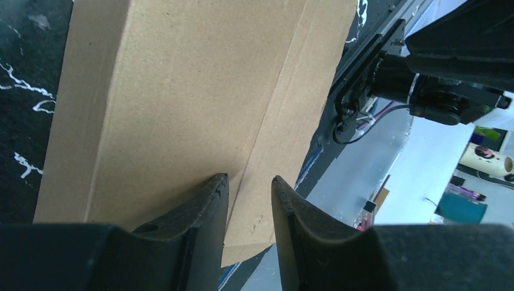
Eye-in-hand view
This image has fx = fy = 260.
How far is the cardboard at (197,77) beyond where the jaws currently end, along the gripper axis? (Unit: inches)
about 0.4 inches

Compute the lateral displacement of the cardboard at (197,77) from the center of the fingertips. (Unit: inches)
left: 0.8 inches

